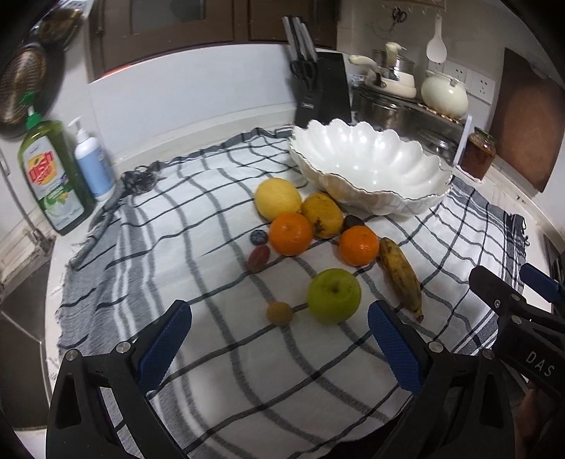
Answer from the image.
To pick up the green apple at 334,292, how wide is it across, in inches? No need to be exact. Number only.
2
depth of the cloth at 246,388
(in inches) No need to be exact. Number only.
6
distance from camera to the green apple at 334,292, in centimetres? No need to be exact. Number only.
17
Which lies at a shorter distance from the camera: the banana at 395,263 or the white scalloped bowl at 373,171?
banana
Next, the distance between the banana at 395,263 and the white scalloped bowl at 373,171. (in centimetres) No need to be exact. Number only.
24
